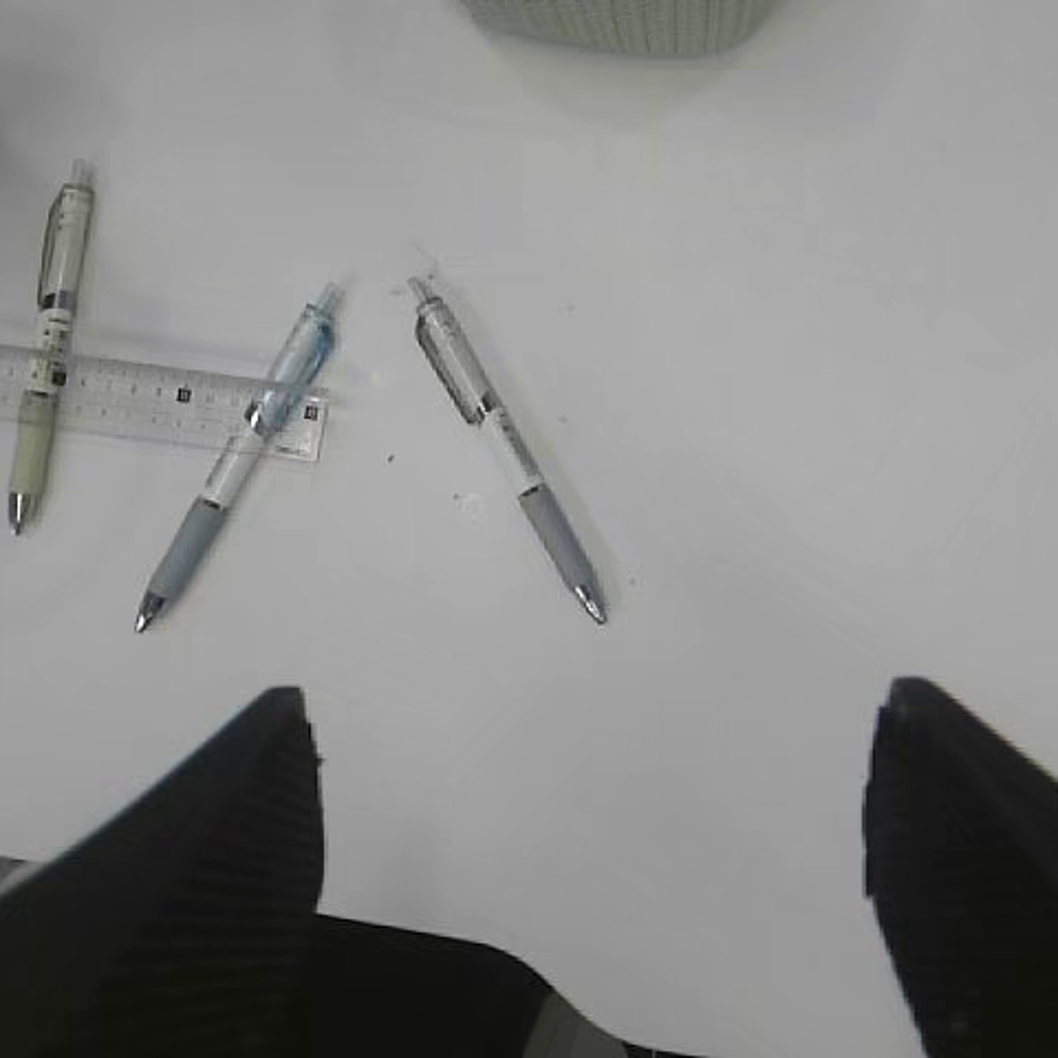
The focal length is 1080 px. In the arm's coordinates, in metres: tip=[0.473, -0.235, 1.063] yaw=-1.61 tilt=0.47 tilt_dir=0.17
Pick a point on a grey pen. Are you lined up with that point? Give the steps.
Grey pen: pixel (444, 340)
Spot straight below the gripper: (654, 584)
Gap right in the picture: about -0.079 m
Gap up in the picture: about 0.092 m
Picture right, in the arm's axes = (cos(yaw), sin(yaw)) = (cos(-1.61), sin(-1.61)) = (-0.039, -0.999)
Picture up, in the arm's axes = (-sin(yaw), cos(yaw)) = (0.999, -0.039)
Move = gap right * picture right + gap up * picture up = -0.079 * (-0.039, -0.999) + 0.092 * (0.999, -0.039) = (0.095, 0.075) m
Goal = tip + move = (0.473, -0.235) + (0.095, 0.075) = (0.568, -0.160) m
Distance to move = sqrt(0.095^2 + 0.075^2) = 0.121 m
Lined up (within 0.02 m)? 0.121 >= 0.02, so no
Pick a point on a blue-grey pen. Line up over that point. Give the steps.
Blue-grey pen: pixel (307, 351)
Spot straight below the gripper: (654, 584)
Gap right in the picture: about -0.132 m
Gap up in the picture: about 0.089 m
Picture right, in the arm's axes = (cos(yaw), sin(yaw)) = (cos(-1.61), sin(-1.61)) = (-0.039, -0.999)
Picture up, in the arm's axes = (-sin(yaw), cos(yaw)) = (0.999, -0.039)
Move = gap right * picture right + gap up * picture up = -0.132 * (-0.039, -0.999) + 0.089 * (0.999, -0.039) = (0.094, 0.128) m
Goal = tip + move = (0.473, -0.235) + (0.094, 0.128) = (0.567, -0.107) m
Distance to move = sqrt(0.094^2 + 0.128^2) = 0.159 m
Lined up before moving (within 0.02 m)? 0.159 >= 0.02, so no
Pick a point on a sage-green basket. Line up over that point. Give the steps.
Sage-green basket: pixel (693, 34)
Spot straight below the gripper: (654, 584)
Gap right in the picture: about 0.016 m
Gap up in the picture: about 0.199 m
Picture right, in the arm's axes = (cos(yaw), sin(yaw)) = (cos(-1.61), sin(-1.61)) = (-0.039, -0.999)
Picture up, in the arm's axes = (-sin(yaw), cos(yaw)) = (0.999, -0.039)
Move = gap right * picture right + gap up * picture up = 0.016 * (-0.039, -0.999) + 0.199 * (0.999, -0.039) = (0.198, -0.024) m
Goal = tip + move = (0.473, -0.235) + (0.198, -0.024) = (0.671, -0.259) m
Distance to move = sqrt(0.198^2 + (-0.024)^2) = 0.199 m
Lined up before moving (within 0.02 m)? 0.199 >= 0.02, so no
